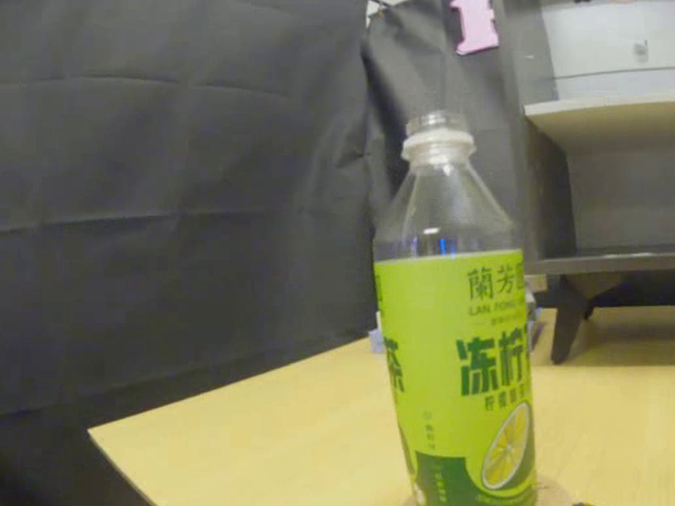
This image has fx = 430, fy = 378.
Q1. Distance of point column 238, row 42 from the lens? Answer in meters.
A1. approx. 1.023 meters

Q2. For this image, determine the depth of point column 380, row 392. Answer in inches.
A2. approx. 16.3 inches

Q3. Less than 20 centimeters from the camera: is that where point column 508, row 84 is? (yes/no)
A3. no

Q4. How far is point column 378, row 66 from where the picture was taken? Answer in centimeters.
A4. approx. 124.8 centimeters

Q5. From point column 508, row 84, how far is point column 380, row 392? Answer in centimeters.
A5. approx. 41.3 centimeters

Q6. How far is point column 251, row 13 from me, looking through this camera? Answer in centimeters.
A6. approx. 105.7 centimeters

